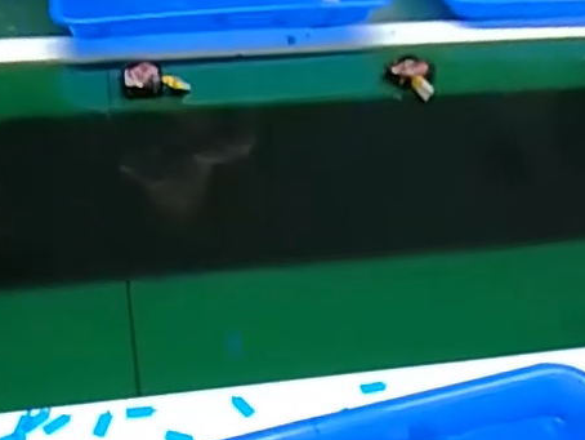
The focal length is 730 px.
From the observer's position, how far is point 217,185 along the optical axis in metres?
1.06

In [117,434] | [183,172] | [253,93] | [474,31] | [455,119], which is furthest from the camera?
[455,119]

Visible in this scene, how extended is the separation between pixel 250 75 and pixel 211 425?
409 millimetres

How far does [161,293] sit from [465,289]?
16.85 inches

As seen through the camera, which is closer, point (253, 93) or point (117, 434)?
point (117, 434)

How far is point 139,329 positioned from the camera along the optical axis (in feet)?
3.30

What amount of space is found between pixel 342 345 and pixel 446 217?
0.24m

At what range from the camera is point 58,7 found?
2.240 ft

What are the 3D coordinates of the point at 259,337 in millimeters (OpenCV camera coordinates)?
(-49, 173, 1069)

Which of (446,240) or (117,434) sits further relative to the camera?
(446,240)

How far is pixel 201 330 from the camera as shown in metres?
1.04

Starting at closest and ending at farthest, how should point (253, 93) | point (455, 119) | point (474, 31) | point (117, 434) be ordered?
1. point (117, 434)
2. point (253, 93)
3. point (474, 31)
4. point (455, 119)

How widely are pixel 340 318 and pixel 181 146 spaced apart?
0.35m

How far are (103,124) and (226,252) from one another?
0.849ft

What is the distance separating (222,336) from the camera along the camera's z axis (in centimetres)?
105.6

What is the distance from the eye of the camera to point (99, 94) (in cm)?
70.9

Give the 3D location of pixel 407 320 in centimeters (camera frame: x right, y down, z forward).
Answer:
(16.5, 14.6, 106.6)

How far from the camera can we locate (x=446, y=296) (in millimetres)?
1052

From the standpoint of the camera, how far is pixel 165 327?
1.03m

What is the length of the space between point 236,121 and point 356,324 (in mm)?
353

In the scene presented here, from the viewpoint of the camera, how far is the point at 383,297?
107.5 cm

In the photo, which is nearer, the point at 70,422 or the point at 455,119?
the point at 70,422

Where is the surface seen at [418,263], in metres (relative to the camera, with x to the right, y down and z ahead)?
(0.180, 0.064, 1.072)
